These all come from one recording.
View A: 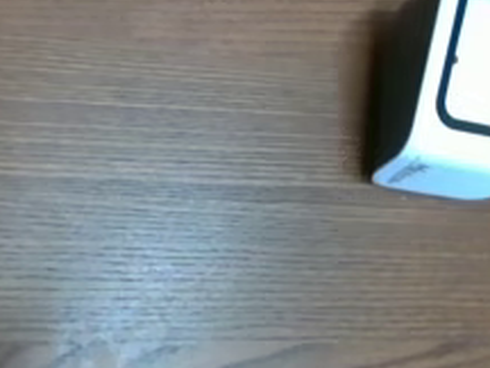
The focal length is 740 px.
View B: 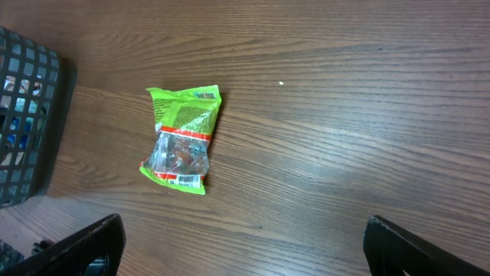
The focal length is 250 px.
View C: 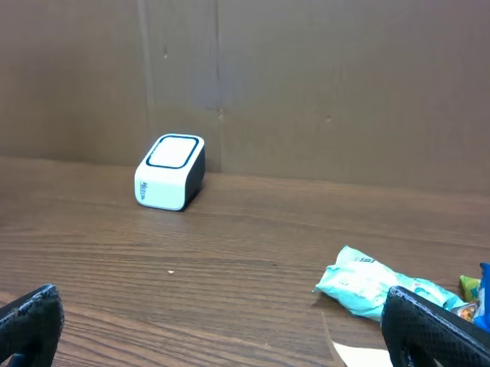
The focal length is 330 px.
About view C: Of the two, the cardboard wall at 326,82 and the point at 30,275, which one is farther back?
That's the cardboard wall at 326,82.
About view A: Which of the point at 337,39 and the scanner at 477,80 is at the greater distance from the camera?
It's the point at 337,39.
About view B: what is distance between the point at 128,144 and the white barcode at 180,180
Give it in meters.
Close to 0.163 m.
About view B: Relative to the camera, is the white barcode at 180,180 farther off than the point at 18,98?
No.
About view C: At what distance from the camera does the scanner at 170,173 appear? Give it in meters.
About 0.502 m from the camera.
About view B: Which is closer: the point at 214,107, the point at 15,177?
That's the point at 214,107.
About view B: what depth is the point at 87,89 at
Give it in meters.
About 0.554 m from the camera.
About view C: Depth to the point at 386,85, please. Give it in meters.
It's 0.544 m away.
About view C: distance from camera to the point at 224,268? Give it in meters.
Around 0.396 m.
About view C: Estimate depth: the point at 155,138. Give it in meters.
Its depth is about 0.661 m.
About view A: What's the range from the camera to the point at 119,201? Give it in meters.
I'd say 0.410 m.
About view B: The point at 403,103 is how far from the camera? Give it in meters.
About 0.308 m.
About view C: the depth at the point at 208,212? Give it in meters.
Maybe 0.519 m.
